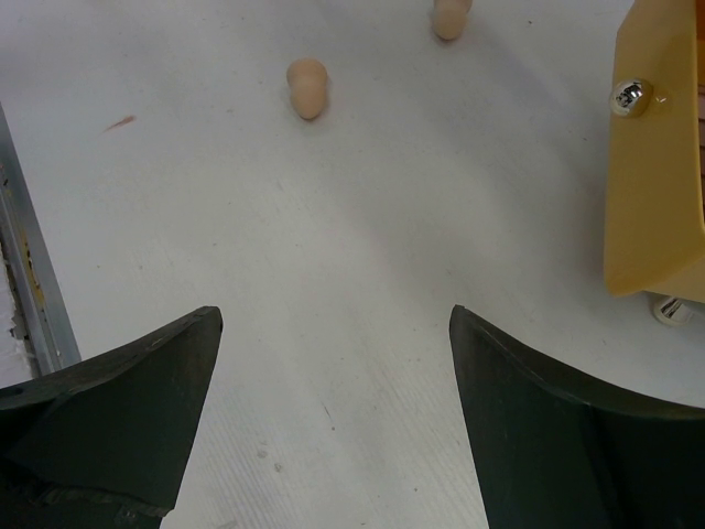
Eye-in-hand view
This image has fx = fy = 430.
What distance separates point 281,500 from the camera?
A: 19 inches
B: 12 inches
B
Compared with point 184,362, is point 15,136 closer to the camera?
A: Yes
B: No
B
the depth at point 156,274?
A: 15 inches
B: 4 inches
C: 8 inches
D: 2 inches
A
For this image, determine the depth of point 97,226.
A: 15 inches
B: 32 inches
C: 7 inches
A
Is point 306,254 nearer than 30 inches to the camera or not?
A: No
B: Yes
B
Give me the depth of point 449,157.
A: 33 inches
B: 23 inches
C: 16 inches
C
